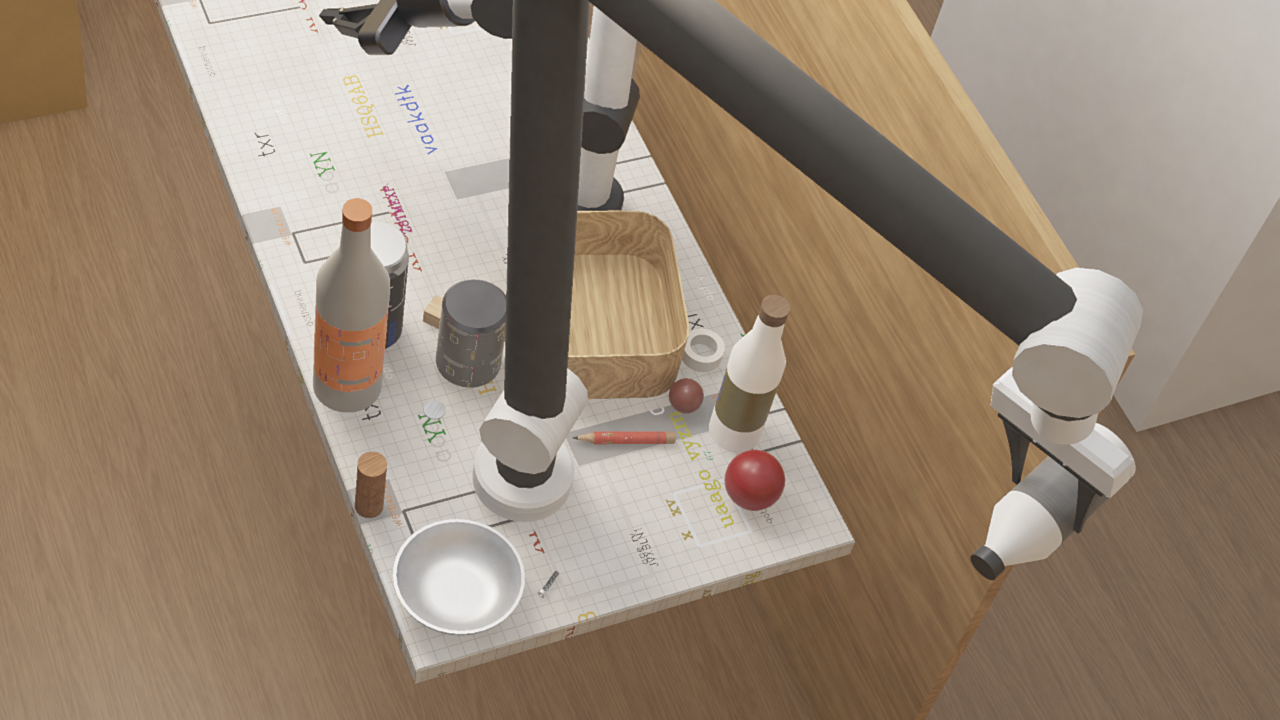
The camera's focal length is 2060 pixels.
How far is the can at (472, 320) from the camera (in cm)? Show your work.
True size ≈ 12.3 cm
Edge pixels: (465, 386), (478, 279)
Apparent size = √((478 − 465)² + (386 − 279)²) = 108 px
Depth = focal length × true size / apparent size = 2060 × 12.3 / 108 = 234.6 cm
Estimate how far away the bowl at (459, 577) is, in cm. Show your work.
True size ≈ 13.4 cm
Edge pixels: (394, 570), (523, 584)
Apparent size = √((523 − 394)² + (584 − 570)²) = 130 px
Depth = focal length × true size / apparent size = 2060 × 13.4 / 130 = 212.3 cm
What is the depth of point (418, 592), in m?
2.133
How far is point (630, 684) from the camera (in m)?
3.094
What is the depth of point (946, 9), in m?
3.772
